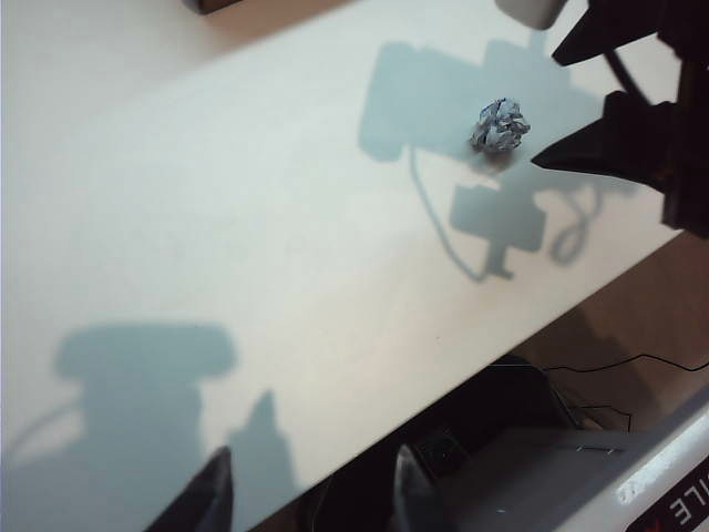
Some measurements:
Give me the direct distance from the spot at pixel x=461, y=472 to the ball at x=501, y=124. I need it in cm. I'd say 74.1 centimeters.
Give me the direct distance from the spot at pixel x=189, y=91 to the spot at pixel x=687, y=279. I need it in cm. I'd say 122.5 centimeters.
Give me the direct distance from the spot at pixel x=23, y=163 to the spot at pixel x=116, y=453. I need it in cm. I'd say 17.2 centimeters.
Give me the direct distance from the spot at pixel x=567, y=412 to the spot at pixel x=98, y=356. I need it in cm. I'd say 95.3 centimeters.
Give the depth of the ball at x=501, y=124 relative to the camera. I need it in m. It's roughly 0.328 meters from the lens.
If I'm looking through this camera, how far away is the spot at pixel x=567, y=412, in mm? That's 1013 millimeters.
